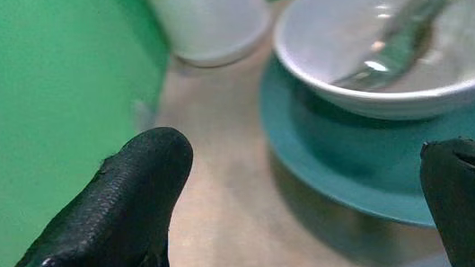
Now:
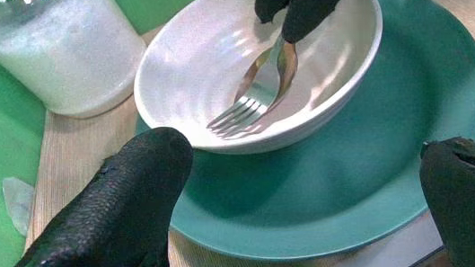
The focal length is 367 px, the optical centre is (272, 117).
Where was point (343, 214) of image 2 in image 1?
hidden
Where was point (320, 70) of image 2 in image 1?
[456, 56]
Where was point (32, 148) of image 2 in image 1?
[156, 82]
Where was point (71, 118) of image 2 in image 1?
[190, 64]
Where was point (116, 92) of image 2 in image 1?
[238, 47]
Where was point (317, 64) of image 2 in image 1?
[455, 50]
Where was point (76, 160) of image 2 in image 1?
[193, 100]
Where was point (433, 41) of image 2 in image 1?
out of view
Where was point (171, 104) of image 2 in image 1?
[301, 59]
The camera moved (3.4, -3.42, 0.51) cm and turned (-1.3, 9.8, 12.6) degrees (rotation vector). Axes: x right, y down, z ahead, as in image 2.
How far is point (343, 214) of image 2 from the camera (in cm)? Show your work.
Match in image 1: hidden, so can't triangulate
Depth ≈ 18.9 cm
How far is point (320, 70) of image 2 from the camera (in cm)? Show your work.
Match in image 1: (456, 56)
Lens distortion: small
Corrected for the turn = (456, 56) rotated by (1.3, -9.8, -12.6) degrees = (367, 22)
Shift in y = 22 − 70 = -48 px
Pixels from centre = 22 − 117 = -95 px
Depth = (focal length × move down − pixels from centre × move ahead) ÷ shift = (367 × (-3.42) − (-95) × 0.51) ÷ (-48) = (-1255.14 − (-48.45)) ÷ (-48) = -1206.69 ÷ (-48) = 25.1 cm
